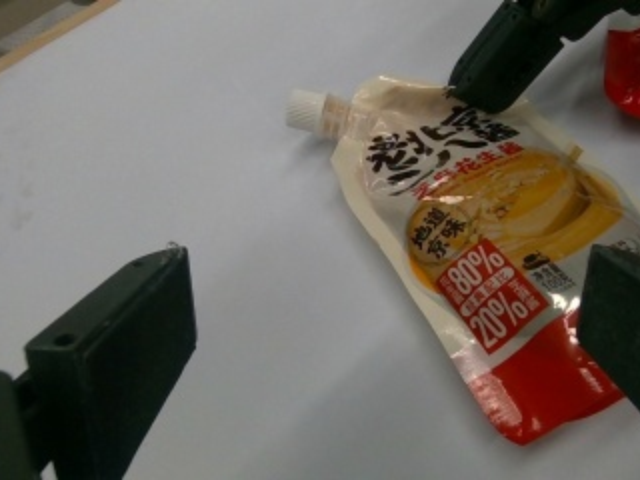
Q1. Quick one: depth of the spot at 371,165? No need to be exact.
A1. about 19 centimeters

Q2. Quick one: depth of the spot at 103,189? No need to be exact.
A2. about 23 centimeters

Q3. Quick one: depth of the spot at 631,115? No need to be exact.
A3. about 17 centimeters

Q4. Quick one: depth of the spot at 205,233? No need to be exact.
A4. about 20 centimeters

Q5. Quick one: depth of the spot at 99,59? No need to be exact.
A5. about 32 centimeters

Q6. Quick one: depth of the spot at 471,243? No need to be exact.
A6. about 14 centimeters

